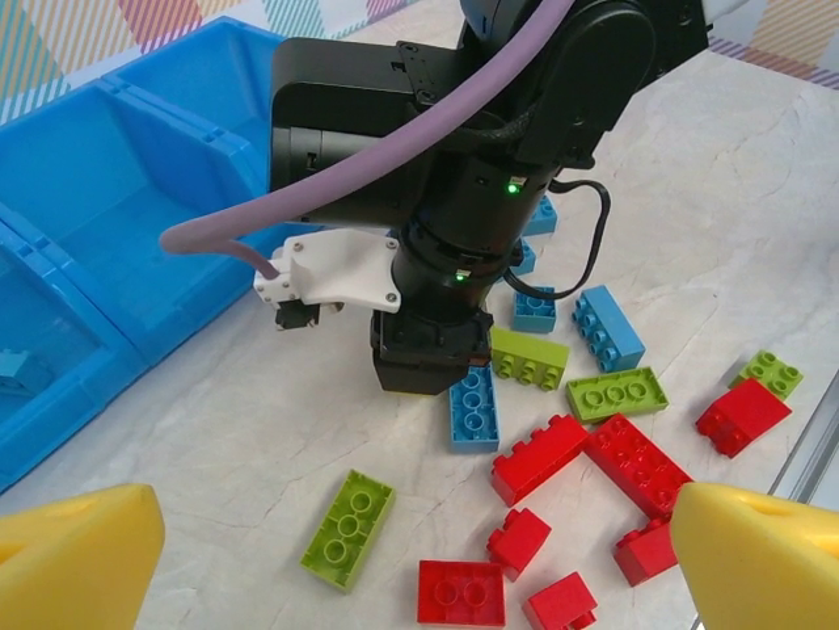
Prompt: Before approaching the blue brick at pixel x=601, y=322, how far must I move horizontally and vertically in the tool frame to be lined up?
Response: Right by 14.0 cm, down by 9.8 cm

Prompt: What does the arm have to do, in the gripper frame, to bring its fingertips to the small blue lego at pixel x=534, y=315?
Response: Right by 9.4 cm, down by 10.1 cm, forward by 28.9 cm

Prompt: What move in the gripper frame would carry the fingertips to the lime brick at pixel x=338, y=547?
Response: Left by 4.4 cm, down by 18.7 cm, forward by 14.7 cm

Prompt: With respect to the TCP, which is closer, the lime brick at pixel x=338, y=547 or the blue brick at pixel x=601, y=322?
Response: The lime brick

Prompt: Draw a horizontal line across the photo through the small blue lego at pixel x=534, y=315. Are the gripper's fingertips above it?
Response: No

